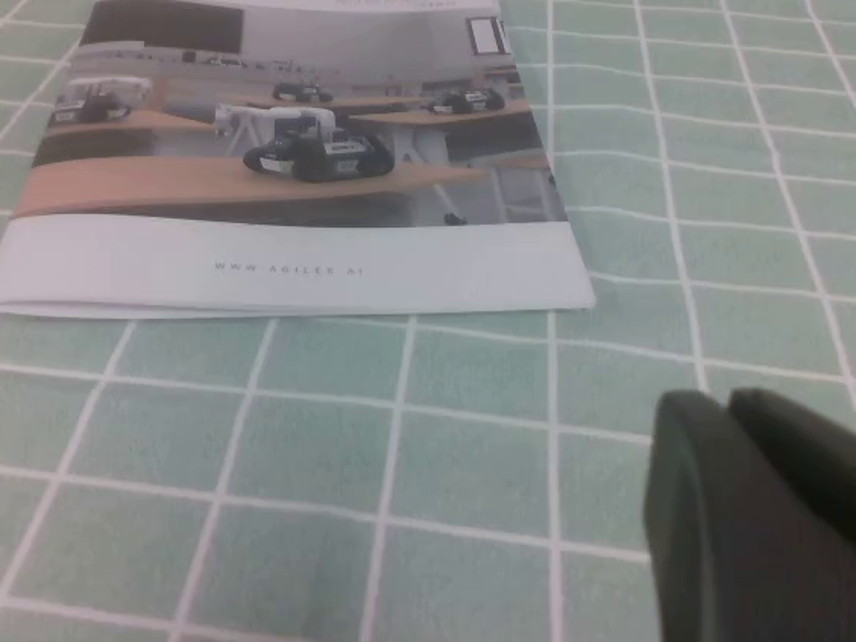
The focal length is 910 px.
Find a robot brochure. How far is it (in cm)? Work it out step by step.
Pixel: (273, 141)
Endpoints: (43, 138), (541, 138)
Apparent size = 541 - 43 = 498 px
Real size ≈ 20.8 cm
Depth = focal length × real size / apparent size = 910 × 20.8 / 498 = 38.0 cm
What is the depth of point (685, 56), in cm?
45.9
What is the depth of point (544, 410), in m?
0.28
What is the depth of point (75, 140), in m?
0.38
